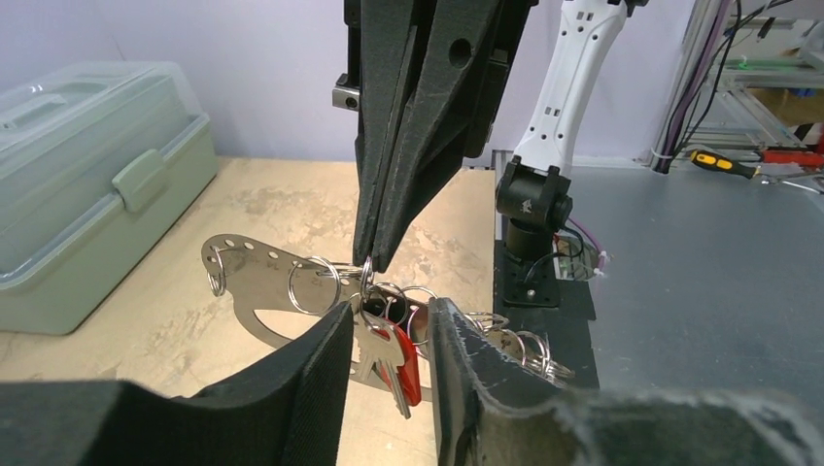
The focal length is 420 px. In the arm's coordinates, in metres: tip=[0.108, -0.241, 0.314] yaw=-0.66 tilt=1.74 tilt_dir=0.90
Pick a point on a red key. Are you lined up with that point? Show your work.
Red key: at (407, 371)
Where the gripper would land if lowered vertically: (398, 326)
Gap right in the image ≈ 0.003 m
Gap up in the image ≈ -0.007 m
Image right, in the arm's axes = (cos(yaw), sin(yaw)) = (cos(-0.66), sin(-0.66)) = (0.790, -0.613)
Image up, in the arm's axes = (-sin(yaw), cos(yaw)) = (0.613, 0.790)
Move = gap right × image right + gap up × image up = 0.003 × (0.790, -0.613) + (-0.007) × (0.613, 0.790) = (-0.002, -0.007) m
Target = tip + move = (0.108, -0.241) + (-0.002, -0.007) = (0.106, -0.248) m
Distance to move = √((-0.002)² + (-0.007)²) = 0.007 m
Lined up (within 0.02 m)? 0.007 < 0.02, so yes
